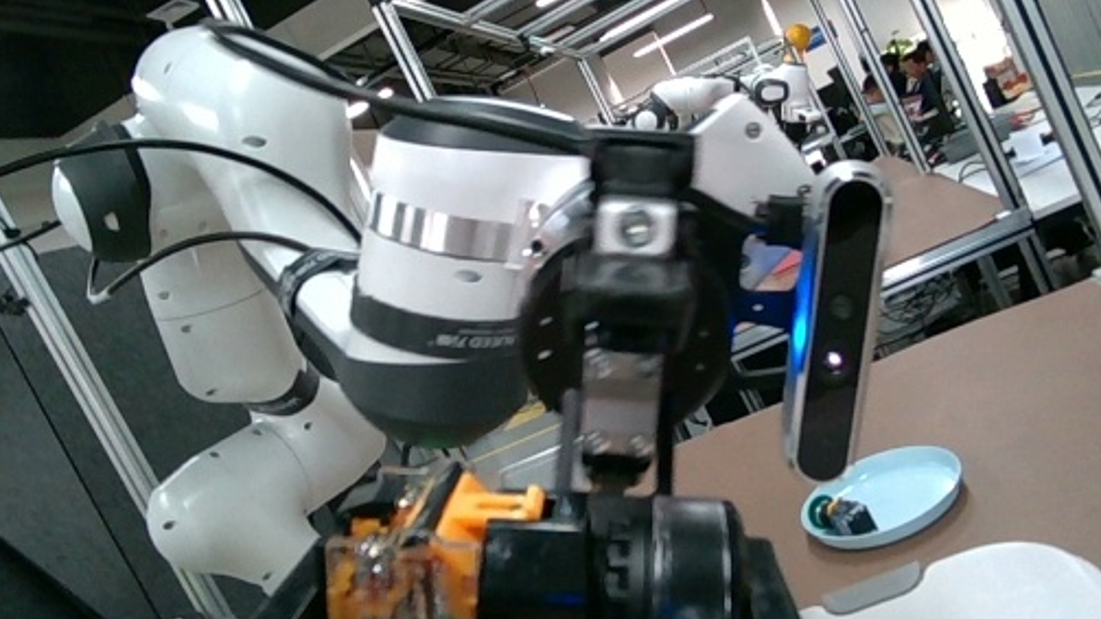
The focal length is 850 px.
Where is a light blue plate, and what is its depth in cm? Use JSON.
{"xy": [909, 484], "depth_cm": 95.4}
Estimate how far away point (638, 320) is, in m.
0.234
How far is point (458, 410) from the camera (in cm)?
35.4
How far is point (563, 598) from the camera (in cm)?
13.0
